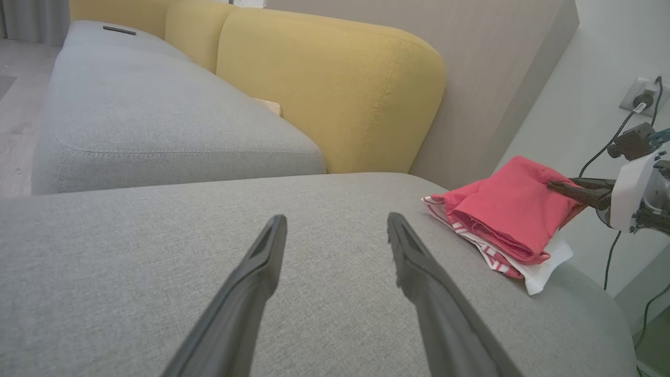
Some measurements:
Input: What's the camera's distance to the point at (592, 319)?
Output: About 303 mm from the camera.
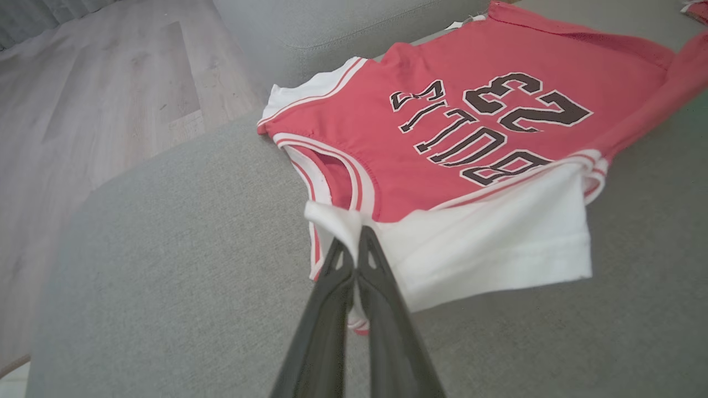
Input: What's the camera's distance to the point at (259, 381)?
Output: About 166 mm from the camera.
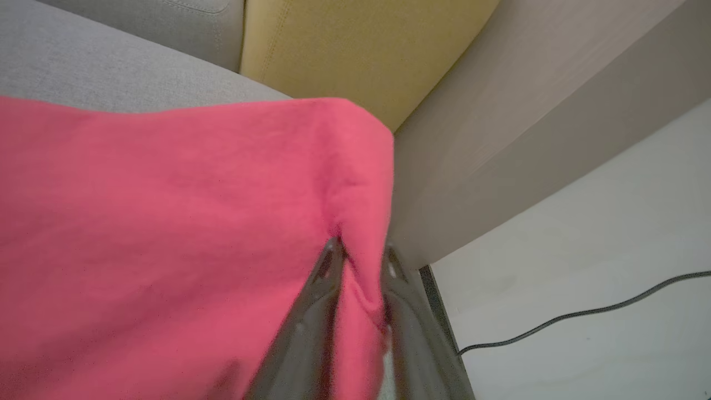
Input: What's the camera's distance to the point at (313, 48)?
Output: About 386 mm from the camera.
